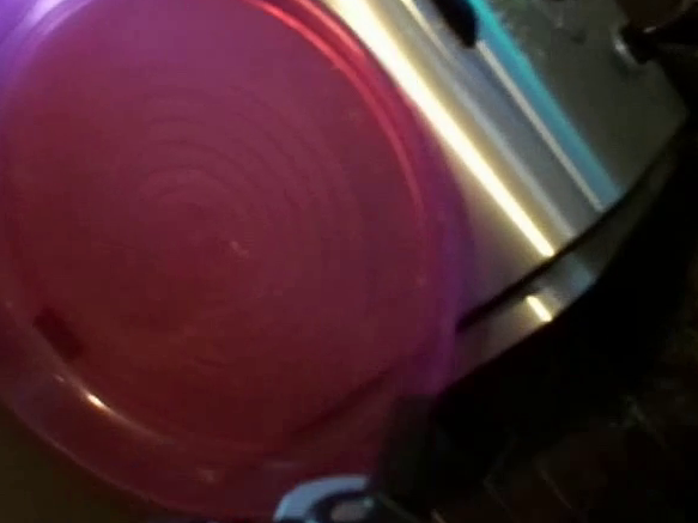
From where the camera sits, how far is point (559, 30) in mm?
277

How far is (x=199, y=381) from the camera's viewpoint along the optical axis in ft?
0.91

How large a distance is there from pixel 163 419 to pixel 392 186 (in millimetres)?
107

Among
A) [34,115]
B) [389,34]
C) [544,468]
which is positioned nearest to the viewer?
[389,34]

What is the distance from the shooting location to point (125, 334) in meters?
0.28

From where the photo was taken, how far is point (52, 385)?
0.29 metres

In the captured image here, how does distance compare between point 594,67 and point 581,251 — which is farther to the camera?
point 594,67

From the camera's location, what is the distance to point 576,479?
537mm

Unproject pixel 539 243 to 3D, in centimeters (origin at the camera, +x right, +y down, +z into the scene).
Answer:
(5.5, -0.5, 24.9)

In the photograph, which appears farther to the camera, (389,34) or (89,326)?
(89,326)

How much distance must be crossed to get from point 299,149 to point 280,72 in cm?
2.1

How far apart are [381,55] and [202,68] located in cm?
4.9

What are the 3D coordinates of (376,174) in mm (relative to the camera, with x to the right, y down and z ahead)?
(8, -24, 245)

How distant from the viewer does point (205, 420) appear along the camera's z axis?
0.918 ft

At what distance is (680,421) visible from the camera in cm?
61.4

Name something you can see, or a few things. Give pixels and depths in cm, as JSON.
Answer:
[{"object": "plate", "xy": [194, 219], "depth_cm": 26.7}]

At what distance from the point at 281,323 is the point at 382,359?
0.03m

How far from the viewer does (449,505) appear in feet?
1.49
